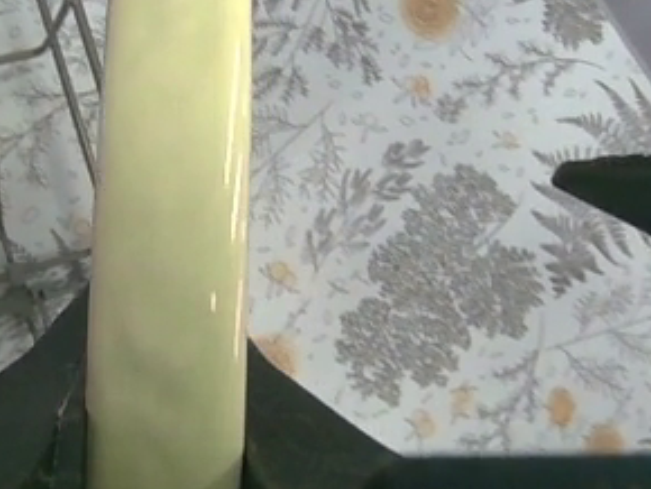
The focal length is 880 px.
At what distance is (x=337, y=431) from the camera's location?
0.294ft

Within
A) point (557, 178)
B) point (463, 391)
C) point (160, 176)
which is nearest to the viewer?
point (160, 176)

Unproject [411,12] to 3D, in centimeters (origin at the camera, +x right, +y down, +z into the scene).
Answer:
(5.1, -14.0, 54.0)

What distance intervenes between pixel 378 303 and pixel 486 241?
0.082 metres

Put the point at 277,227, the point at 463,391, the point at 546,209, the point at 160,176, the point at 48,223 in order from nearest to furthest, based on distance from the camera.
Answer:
the point at 160,176, the point at 48,223, the point at 277,227, the point at 463,391, the point at 546,209

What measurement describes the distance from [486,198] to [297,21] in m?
0.154

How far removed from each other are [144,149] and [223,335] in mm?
19

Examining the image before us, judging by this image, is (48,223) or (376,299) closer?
(48,223)

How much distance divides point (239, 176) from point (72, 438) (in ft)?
0.098

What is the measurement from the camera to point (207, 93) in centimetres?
8.2

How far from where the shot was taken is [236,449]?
82 mm

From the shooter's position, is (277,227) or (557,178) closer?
(557,178)

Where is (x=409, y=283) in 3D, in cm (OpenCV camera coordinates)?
(4.6, 2.2, 51.8)

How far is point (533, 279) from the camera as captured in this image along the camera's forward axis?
0.556 m

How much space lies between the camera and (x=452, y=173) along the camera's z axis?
539mm

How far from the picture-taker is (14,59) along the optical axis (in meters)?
0.403

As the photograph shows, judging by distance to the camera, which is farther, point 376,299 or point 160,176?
point 376,299

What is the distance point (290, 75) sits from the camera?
0.498 meters

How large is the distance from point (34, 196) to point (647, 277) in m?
0.385

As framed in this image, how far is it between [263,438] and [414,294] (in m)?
0.436

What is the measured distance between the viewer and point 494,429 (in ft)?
1.745

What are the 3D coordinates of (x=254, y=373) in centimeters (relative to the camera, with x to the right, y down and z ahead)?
(-0.9, 1.5, 10.5)

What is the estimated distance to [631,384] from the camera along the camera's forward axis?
22.83 inches
